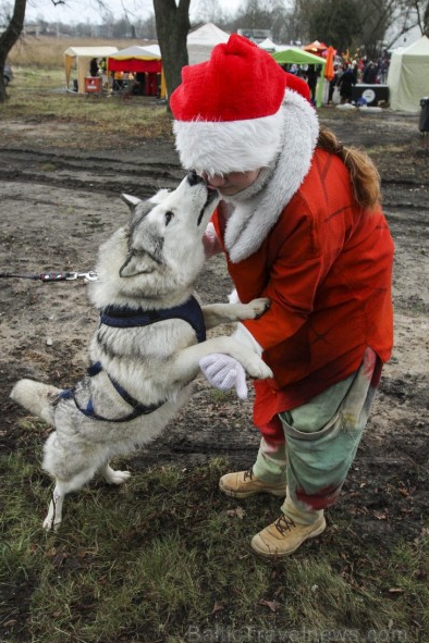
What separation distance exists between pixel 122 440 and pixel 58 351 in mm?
2077

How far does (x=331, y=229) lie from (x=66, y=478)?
199cm

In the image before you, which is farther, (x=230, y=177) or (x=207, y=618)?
(x=207, y=618)

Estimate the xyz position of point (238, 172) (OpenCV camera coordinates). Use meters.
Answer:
(0.09, -0.56, 1.90)

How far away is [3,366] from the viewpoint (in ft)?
14.2

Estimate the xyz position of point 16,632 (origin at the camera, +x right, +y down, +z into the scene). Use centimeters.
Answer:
(-94, 149, 241)

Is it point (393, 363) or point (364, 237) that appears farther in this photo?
point (393, 363)

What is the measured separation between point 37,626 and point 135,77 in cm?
2968

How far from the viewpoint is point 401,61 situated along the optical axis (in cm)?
2368

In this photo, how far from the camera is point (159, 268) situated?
243 centimetres

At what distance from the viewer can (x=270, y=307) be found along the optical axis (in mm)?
2115

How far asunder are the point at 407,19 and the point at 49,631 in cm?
5415

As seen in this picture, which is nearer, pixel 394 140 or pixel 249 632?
pixel 249 632

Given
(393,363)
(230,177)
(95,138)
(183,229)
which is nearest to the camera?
(230,177)

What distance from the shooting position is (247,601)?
2.53 metres

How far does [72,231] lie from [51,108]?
1592 cm

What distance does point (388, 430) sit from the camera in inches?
143

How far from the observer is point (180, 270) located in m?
2.43

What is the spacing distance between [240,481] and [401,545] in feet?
3.15

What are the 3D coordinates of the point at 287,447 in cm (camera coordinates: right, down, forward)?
(37, 63, 254)

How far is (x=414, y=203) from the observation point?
8.76m

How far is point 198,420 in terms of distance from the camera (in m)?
3.77

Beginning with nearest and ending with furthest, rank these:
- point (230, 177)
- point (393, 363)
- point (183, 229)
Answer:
point (230, 177) < point (183, 229) < point (393, 363)
